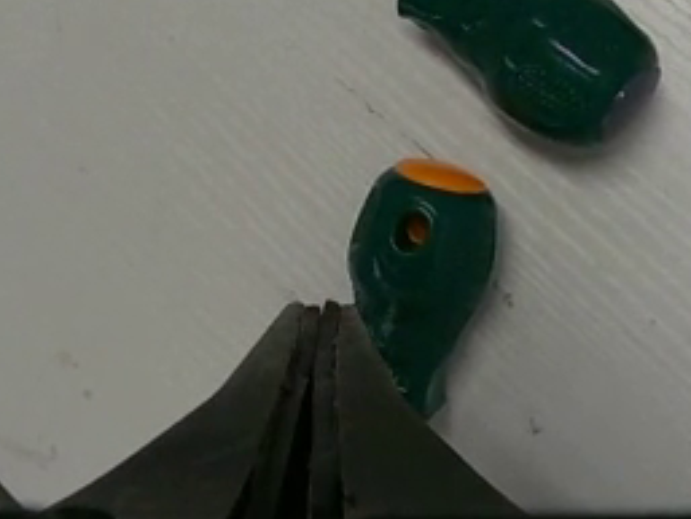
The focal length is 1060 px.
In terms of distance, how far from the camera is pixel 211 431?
9.9 centimetres

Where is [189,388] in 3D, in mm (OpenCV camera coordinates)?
(-42, 35, 289)

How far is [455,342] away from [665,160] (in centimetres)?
6.5

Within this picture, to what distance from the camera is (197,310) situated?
28.7 cm

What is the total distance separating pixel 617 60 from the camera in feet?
0.712

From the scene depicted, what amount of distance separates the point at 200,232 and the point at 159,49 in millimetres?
51

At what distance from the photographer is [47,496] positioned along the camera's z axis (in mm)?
307

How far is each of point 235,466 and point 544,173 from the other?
17.6 centimetres

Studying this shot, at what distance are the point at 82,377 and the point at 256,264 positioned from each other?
2.51 inches

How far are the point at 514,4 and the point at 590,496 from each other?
117mm

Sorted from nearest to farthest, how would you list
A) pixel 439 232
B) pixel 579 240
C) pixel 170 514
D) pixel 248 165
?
pixel 170 514
pixel 439 232
pixel 579 240
pixel 248 165

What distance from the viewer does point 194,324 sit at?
0.943ft

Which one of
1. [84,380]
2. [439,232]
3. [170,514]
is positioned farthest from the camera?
[84,380]

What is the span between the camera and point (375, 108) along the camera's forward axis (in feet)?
0.873

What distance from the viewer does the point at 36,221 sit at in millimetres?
303

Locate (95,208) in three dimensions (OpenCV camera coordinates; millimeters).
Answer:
(-70, -14, 296)

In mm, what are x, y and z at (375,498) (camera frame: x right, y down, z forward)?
(2, 18, 82)

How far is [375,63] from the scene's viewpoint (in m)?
0.265

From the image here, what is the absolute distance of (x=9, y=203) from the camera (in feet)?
1.002

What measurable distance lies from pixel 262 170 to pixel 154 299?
48 mm

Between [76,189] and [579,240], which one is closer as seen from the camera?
[579,240]

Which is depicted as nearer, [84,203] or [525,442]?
[525,442]

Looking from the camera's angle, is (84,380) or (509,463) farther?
(84,380)
